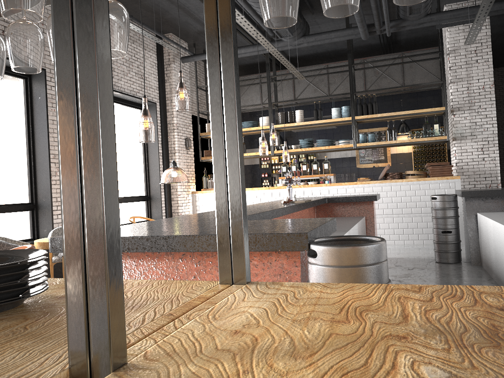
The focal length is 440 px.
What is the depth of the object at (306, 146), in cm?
1024.6
